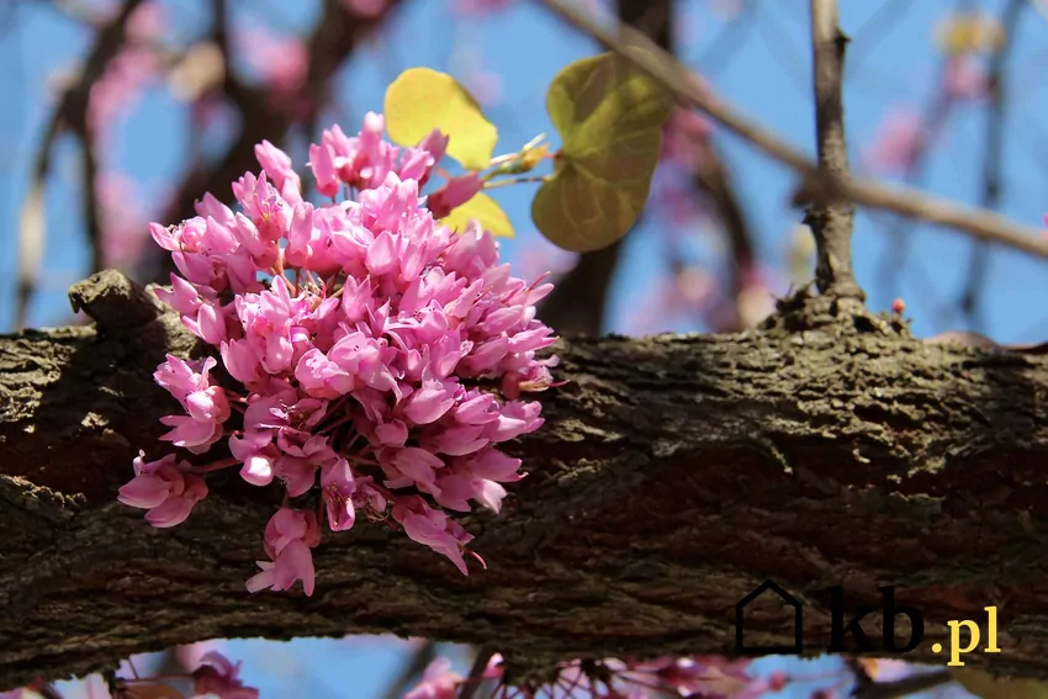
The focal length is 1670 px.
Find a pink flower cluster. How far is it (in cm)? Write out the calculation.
Pixel: (345, 354)
Edges: (312, 591), (345, 136)
Span in pixels = √((345 − 312)² + (591 − 136)²) = 456 px
Real span ≈ 8.2 cm
Distance = focal length × real span ÷ span in pixels = 1670 × 8.2 ÷ 456 = 30.0 cm
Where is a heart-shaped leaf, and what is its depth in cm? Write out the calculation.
Pixel: (601, 152)
Edges: (578, 250), (620, 58)
Span in pixels = √((620 − 578)² + (250 − 58)²) = 197 px
Real span ≈ 4.4 cm
Distance = focal length × real span ÷ span in pixels = 1670 × 4.4 ÷ 197 = 37.3 cm
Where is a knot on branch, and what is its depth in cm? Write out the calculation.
Pixel: (115, 301)
Edges: (69, 290), (163, 312)
Span in pixels = √((163 − 69)² + (312 − 290)²) = 97 px
Real span ≈ 1.8 cm
Distance = focal length × real span ÷ span in pixels = 1670 × 1.8 ÷ 97 = 31.0 cm
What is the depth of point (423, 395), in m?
0.287
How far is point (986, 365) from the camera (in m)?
0.353
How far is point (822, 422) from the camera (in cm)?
33.8
